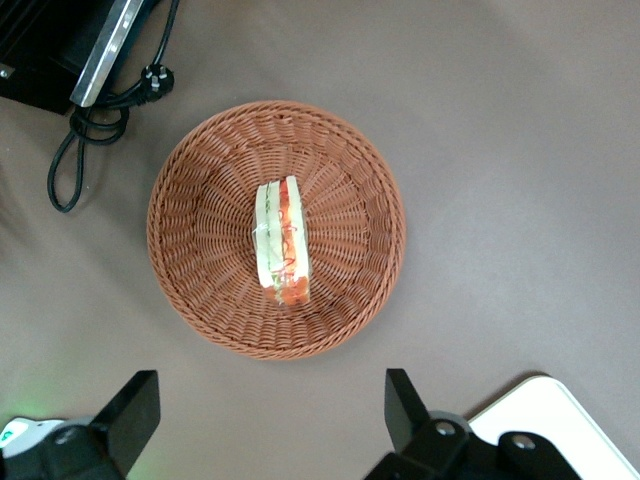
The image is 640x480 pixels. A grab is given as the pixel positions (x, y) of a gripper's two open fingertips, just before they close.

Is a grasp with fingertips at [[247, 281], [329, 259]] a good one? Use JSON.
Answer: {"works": true}

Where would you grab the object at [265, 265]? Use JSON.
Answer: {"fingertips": [[246, 255], [318, 243]]}

